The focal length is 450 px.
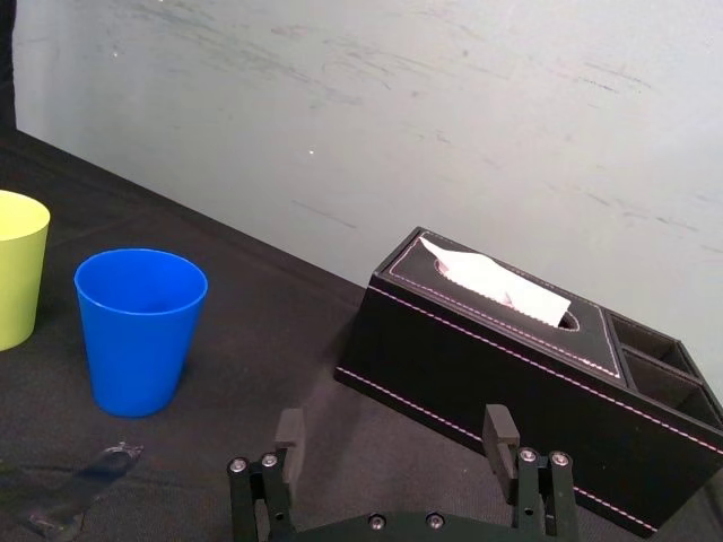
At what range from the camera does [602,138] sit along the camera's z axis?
57.2 cm

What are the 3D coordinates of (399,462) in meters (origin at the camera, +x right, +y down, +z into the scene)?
(0.022, 0.120, 0.288)

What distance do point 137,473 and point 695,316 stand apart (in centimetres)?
68.9

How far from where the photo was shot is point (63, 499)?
20.6 cm

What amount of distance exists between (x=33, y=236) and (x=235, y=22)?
578mm

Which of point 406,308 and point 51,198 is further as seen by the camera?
point 51,198

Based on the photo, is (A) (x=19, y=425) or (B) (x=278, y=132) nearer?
(A) (x=19, y=425)

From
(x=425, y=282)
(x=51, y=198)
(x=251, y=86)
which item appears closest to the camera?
(x=425, y=282)

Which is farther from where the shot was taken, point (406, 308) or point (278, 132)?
point (278, 132)

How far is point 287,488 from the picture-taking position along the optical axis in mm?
144

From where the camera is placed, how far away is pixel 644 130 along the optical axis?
0.555 meters

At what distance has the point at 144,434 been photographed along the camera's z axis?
0.248 meters

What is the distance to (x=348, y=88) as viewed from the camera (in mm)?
658

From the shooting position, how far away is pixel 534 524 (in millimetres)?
131

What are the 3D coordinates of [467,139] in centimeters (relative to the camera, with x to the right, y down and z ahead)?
(14.3, -19.6, 62.7)

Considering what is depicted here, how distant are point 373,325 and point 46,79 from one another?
2.976ft

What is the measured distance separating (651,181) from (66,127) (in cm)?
101.3

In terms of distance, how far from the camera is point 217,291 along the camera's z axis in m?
0.386

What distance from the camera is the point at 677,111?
0.538 m

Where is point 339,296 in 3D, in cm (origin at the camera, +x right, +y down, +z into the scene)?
(-2.6, 1.8, 44.3)

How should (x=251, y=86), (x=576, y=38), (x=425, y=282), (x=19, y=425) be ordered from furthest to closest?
(x=251, y=86) → (x=576, y=38) → (x=425, y=282) → (x=19, y=425)

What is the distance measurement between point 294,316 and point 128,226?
19.4cm

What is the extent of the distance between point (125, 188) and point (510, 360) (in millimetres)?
448
